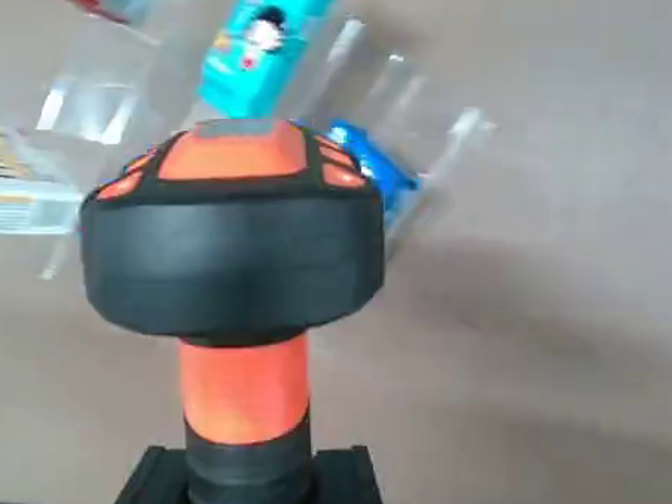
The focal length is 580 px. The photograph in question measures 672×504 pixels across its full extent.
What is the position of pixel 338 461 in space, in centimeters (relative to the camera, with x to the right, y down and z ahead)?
(0.0, 4.8, 13.0)

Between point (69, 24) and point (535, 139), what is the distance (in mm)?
503

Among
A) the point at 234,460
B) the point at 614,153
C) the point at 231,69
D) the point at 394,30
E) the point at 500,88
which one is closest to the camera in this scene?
the point at 234,460

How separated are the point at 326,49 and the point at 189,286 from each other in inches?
17.39

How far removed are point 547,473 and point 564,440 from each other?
2.8cm

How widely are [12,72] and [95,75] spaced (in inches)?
13.56

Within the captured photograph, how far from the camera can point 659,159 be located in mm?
394

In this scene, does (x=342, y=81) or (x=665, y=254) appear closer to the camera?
(x=665, y=254)

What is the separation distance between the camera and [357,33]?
0.479 m

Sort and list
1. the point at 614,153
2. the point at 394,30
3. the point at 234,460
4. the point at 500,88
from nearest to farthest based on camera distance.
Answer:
the point at 234,460 < the point at 614,153 < the point at 500,88 < the point at 394,30

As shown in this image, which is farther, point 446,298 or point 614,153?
point 446,298

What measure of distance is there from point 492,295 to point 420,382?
0.302 ft

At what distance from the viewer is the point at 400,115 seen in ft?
1.530

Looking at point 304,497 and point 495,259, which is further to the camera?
point 495,259

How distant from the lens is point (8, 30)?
2.181 ft

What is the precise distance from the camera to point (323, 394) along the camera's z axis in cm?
50.2

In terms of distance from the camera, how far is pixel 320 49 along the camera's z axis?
1.625 ft

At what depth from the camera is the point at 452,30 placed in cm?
44.8

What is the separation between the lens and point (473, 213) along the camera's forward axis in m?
0.445

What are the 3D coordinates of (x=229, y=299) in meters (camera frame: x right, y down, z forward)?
(-0.016, 0.007, 0.086)

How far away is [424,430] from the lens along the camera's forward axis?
0.464 metres

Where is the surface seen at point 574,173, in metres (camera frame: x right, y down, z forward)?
(0.165, -0.054, 0.416)

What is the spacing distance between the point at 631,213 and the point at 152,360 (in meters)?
0.453
